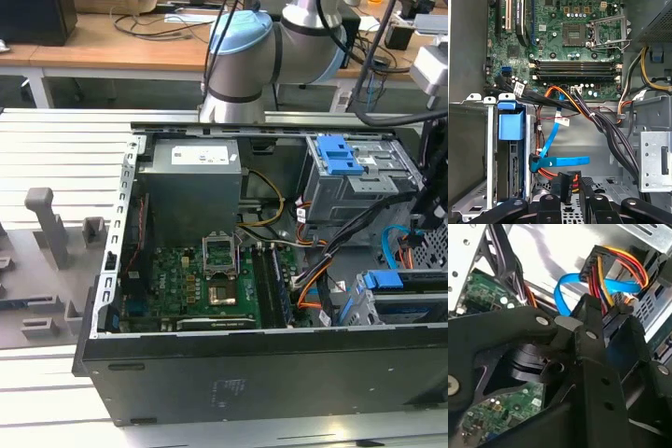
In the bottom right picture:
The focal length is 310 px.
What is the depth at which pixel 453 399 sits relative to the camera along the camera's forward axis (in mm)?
68

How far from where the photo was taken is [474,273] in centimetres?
33.3

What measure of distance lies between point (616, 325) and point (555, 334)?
46mm

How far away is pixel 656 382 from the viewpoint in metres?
0.110

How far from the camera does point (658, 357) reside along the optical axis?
0.202 meters

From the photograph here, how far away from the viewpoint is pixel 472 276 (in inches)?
13.15

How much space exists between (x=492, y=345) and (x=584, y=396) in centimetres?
3.0

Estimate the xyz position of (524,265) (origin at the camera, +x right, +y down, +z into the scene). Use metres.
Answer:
(-0.037, -0.075, 0.339)

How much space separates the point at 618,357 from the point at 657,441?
55 millimetres

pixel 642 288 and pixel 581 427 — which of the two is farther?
pixel 642 288

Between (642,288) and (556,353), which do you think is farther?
(642,288)

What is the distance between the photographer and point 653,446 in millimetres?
83

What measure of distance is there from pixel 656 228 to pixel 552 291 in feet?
0.692

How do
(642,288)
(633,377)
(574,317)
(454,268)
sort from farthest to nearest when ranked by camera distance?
(642,288), (454,268), (574,317), (633,377)

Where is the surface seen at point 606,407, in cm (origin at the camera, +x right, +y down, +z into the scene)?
(1.2, 1.9, 8.1)

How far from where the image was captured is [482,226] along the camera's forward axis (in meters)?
0.160

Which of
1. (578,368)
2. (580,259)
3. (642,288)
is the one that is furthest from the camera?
(580,259)

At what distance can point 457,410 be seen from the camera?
2.62 inches

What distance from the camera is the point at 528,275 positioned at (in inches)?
13.51

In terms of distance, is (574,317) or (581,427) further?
(574,317)

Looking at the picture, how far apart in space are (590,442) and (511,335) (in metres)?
0.044

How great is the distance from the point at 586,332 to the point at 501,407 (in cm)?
33.7

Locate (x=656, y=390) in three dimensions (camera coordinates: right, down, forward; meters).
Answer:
(0.034, 0.019, 0.105)
